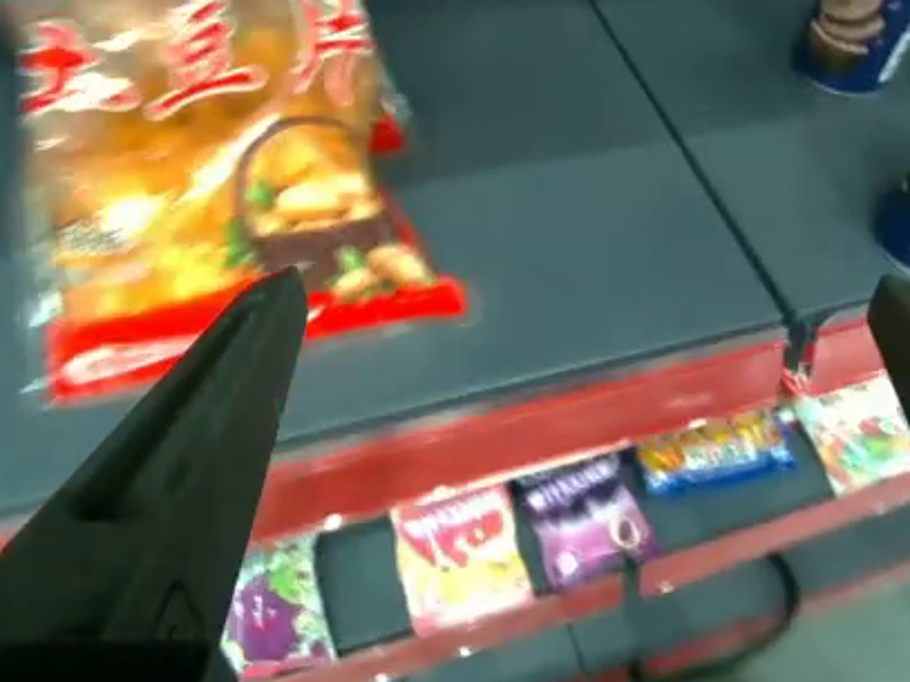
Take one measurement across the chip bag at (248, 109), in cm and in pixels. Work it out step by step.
True span ≈ 15.3 cm
Edges: (25, 161), (388, 77)
Span in pixels = √((388 − 25)² + (161 − 77)²) = 373 px
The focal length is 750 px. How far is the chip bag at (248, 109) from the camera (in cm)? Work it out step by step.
Distance = focal length × true span ÷ span in pixels = 750 × 15.3 ÷ 373 = 30.8 cm
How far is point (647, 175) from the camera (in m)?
0.425
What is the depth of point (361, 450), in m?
0.317
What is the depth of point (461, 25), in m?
0.489
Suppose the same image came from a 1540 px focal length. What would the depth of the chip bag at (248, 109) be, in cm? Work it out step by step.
Distance = focal length × true span ÷ span in pixels = 1540 × 15.3 ÷ 373 = 63.2 cm
